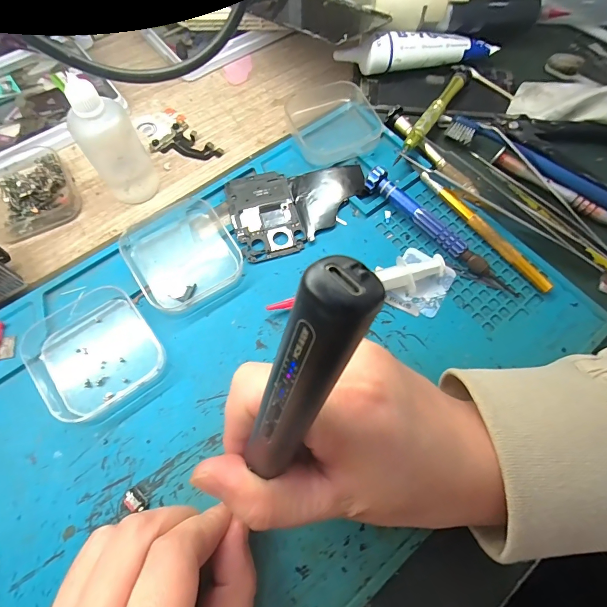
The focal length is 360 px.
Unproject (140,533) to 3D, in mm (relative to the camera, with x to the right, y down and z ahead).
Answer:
(-65, 92, 143)

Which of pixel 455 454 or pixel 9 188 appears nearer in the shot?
pixel 455 454

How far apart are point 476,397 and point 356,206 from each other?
15.0 cm

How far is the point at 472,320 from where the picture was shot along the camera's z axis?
22.7 centimetres

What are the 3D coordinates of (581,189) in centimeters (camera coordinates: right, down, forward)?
(19.7, -8.1, 25.4)

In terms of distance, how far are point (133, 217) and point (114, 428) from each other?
145mm

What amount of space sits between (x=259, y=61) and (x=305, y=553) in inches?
14.60

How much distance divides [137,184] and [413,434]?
0.761ft

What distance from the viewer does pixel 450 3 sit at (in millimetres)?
297

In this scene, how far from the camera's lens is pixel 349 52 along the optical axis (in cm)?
28.9

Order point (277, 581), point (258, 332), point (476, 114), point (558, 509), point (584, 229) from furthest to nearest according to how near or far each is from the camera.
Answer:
1. point (476, 114)
2. point (584, 229)
3. point (258, 332)
4. point (277, 581)
5. point (558, 509)

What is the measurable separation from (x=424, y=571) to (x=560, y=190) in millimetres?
259

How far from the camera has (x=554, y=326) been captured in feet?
0.745

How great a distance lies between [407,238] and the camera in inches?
9.83

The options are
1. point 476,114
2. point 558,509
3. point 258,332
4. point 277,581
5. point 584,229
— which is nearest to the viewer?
point 558,509

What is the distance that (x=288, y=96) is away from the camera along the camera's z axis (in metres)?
0.305

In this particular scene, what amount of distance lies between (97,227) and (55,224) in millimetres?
30

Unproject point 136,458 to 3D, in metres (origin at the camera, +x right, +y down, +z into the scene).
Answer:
(-0.090, 0.083, 0.192)

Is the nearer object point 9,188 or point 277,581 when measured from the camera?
point 277,581

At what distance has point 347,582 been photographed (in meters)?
0.174

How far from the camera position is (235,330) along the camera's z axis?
0.222 metres

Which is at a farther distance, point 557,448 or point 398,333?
point 398,333

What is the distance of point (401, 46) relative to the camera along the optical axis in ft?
0.939
